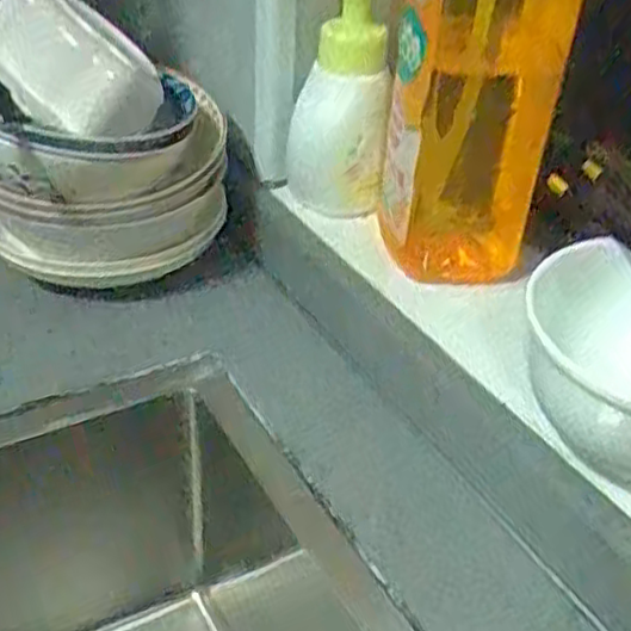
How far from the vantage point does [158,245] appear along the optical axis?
557 millimetres

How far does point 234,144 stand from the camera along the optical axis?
571 mm

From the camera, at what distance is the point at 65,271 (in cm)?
56.2

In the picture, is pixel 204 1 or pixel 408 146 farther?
pixel 204 1

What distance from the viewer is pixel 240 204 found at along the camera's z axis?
58.6 cm

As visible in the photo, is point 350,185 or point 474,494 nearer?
point 474,494

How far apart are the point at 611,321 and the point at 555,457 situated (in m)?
0.074

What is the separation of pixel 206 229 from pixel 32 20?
17.1 centimetres

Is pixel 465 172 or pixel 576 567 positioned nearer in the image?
pixel 576 567

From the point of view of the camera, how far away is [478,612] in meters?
0.390

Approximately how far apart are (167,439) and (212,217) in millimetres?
159

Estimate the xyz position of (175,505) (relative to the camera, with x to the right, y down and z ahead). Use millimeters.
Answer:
(-99, 135, 567)

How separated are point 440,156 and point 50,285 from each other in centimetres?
28.2

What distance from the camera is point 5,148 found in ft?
1.541

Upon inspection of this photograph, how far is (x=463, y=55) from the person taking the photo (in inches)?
18.31

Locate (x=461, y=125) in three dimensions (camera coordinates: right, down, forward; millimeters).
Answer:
(83, -109, 491)

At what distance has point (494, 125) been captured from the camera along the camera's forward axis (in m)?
0.521

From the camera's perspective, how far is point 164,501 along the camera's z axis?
22.15 inches

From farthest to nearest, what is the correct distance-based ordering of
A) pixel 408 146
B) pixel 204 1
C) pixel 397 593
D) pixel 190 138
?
pixel 204 1 → pixel 190 138 → pixel 408 146 → pixel 397 593

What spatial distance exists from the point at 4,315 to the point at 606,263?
1.343ft

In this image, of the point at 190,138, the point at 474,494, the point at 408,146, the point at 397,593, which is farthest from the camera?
the point at 190,138

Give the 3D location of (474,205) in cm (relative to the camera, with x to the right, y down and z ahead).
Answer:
(10.0, -6.9, 53.4)

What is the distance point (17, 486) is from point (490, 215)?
1.145 feet
